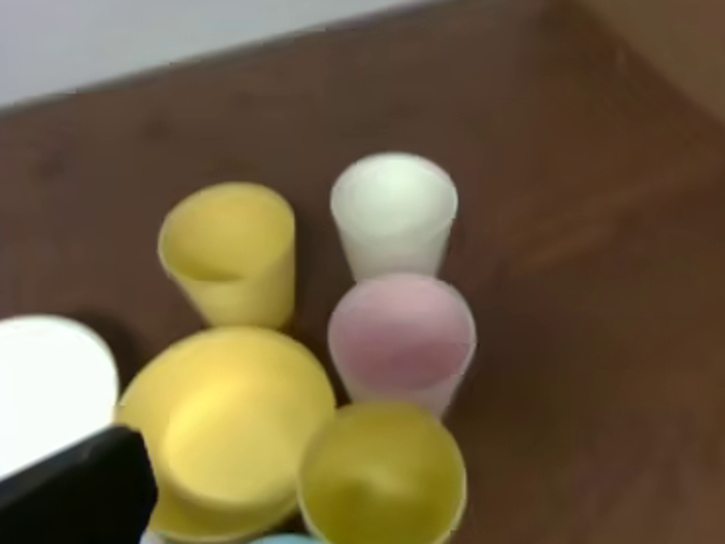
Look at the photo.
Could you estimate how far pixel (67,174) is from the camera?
21.1 inches

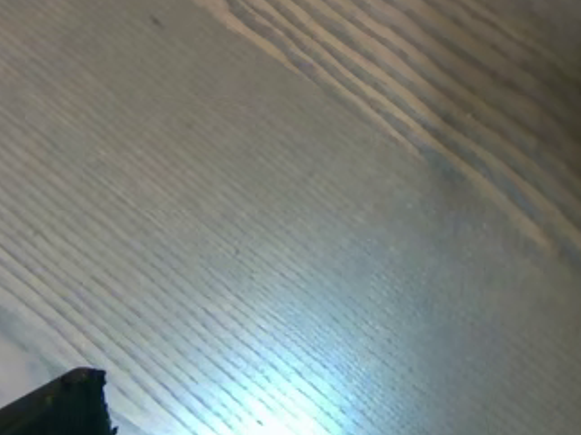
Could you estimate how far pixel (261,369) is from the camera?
11.4 inches

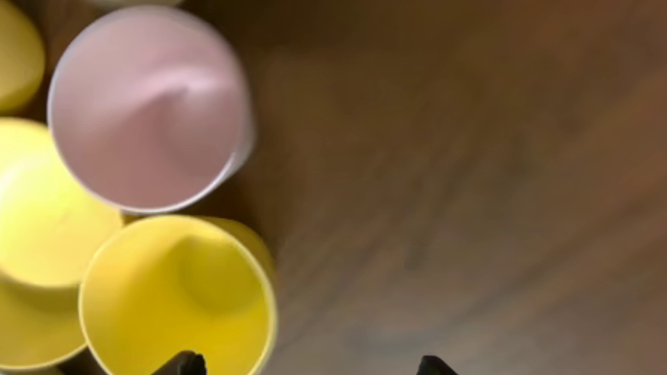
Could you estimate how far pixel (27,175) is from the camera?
10.3 inches

